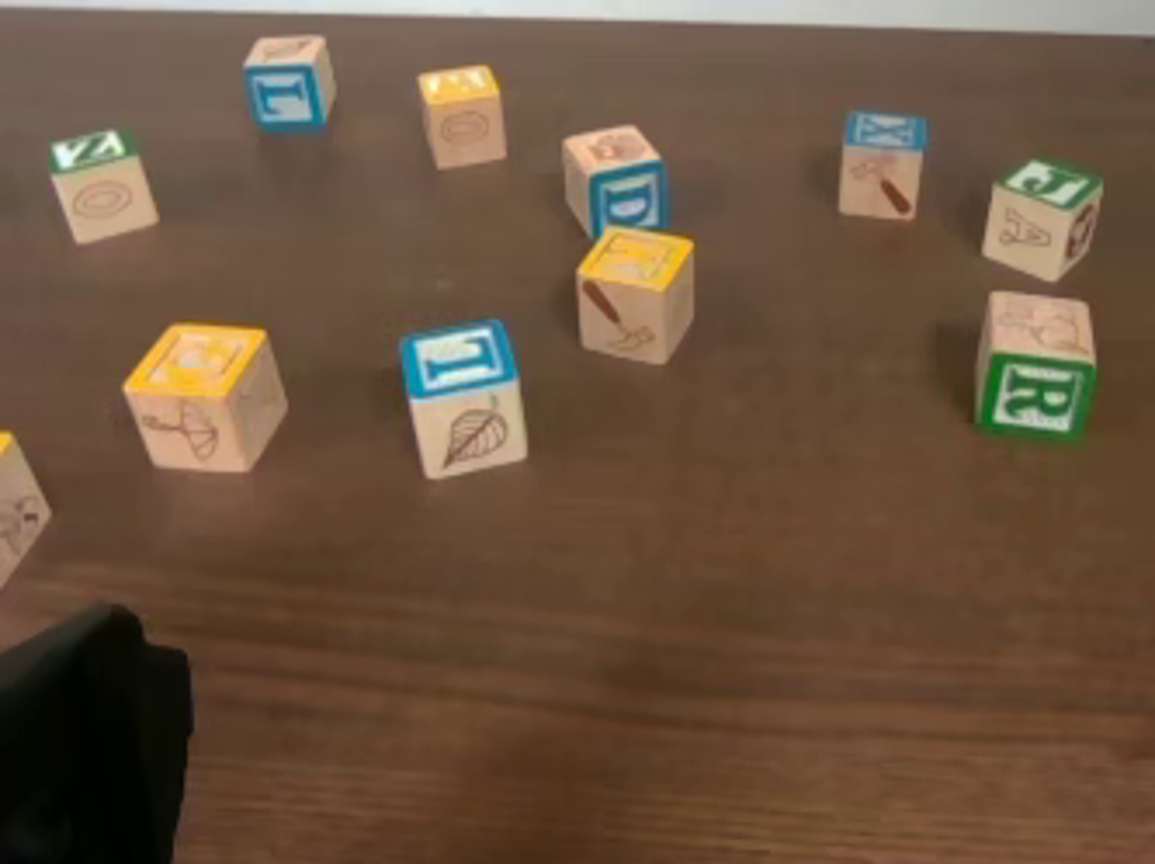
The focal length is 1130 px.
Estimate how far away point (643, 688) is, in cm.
26.7
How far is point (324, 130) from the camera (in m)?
0.505
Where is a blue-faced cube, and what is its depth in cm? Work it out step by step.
Location: (456, 359)
Opposite edges: (451, 326), (479, 466)
Apparent size = √((479 - 451)² + (466 - 326)²) = 143 px
True size ≈ 4.1 cm
Depth = focal length × true size / apparent size = 1130 × 4.1 / 143 = 32.4 cm
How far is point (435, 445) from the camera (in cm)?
31.7
